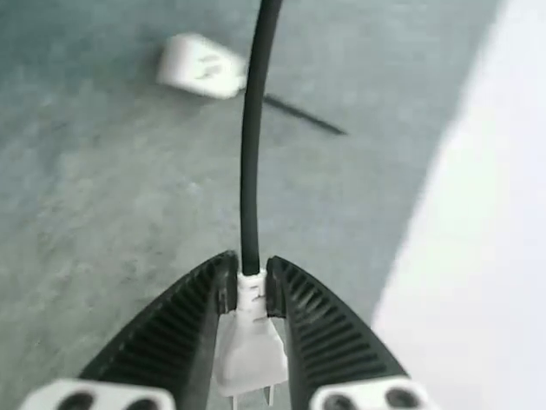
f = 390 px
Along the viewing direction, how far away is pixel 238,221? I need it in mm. 337 millimetres, roughly.
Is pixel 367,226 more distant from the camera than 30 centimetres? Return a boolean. true
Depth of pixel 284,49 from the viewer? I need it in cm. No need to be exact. Its depth is about 33 centimetres.
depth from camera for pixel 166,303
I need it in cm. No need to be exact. 10 centimetres or so.
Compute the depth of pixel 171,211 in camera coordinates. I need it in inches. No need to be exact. The camera is 12 inches from pixel 171,211.
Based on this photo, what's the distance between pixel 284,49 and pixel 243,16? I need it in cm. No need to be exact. approx 5 centimetres
